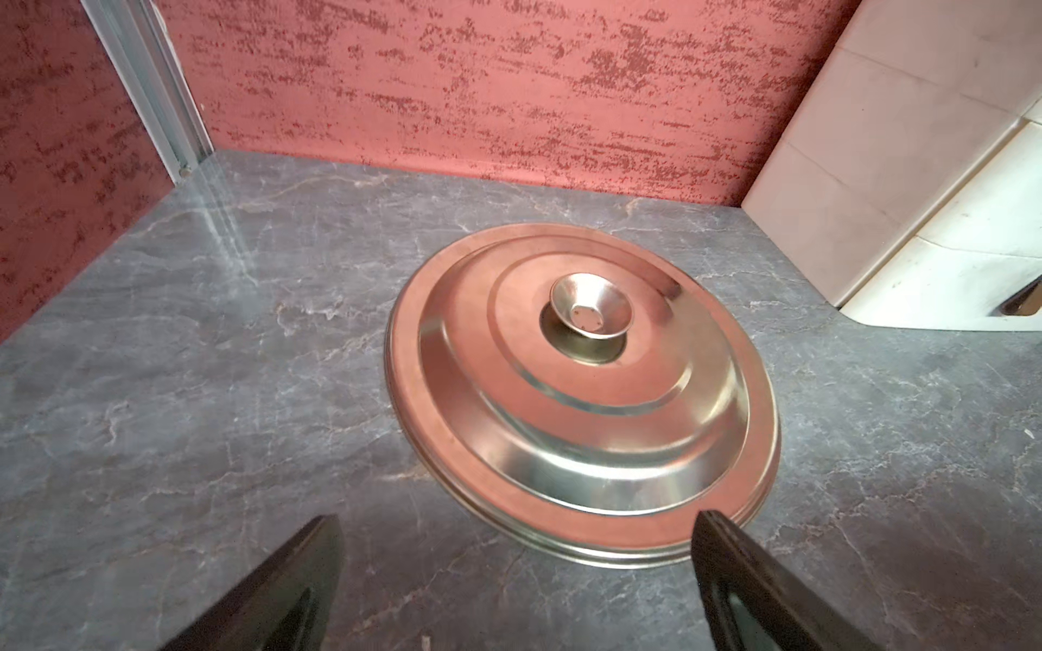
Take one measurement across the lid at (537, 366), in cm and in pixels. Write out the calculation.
Real size ≈ 24.8 cm
Endpoints: (407, 284), (758, 505)
Apparent size = √((758 - 407)² + (505 - 284)²) = 415 px
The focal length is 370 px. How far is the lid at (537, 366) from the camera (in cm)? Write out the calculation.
Depth = focal length · real size / apparent size = 370 · 24.8 / 415 = 22.1 cm
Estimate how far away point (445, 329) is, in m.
0.230
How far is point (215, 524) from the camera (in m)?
0.158
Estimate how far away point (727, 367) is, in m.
0.249
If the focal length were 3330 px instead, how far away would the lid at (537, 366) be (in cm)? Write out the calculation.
Depth = focal length · real size / apparent size = 3330 · 24.8 / 415 = 199.0 cm
